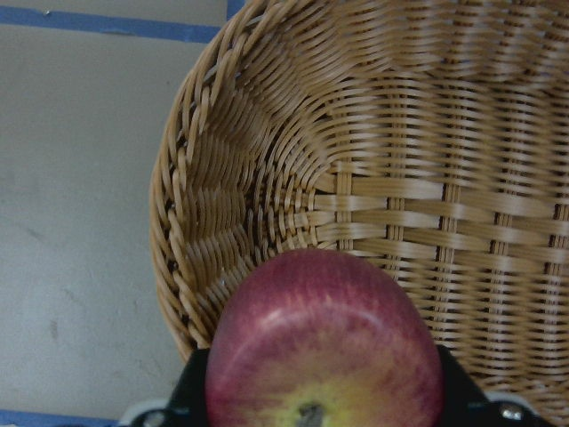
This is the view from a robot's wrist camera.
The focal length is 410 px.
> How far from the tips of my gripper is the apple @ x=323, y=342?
Roughly 5.1 centimetres.
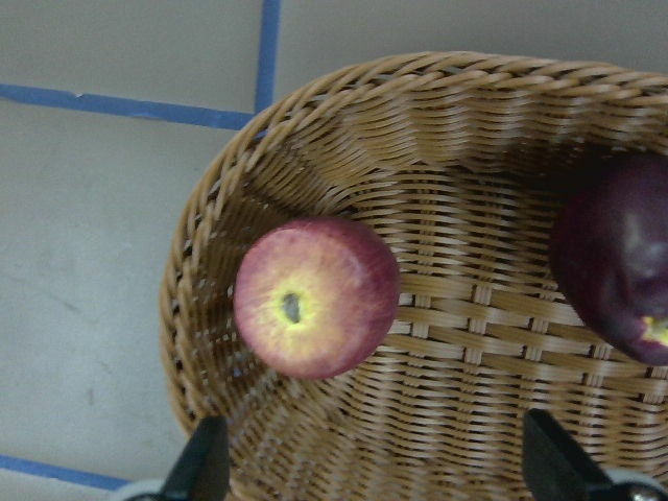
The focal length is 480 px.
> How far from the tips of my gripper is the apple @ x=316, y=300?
Roughly 5.9 centimetres.
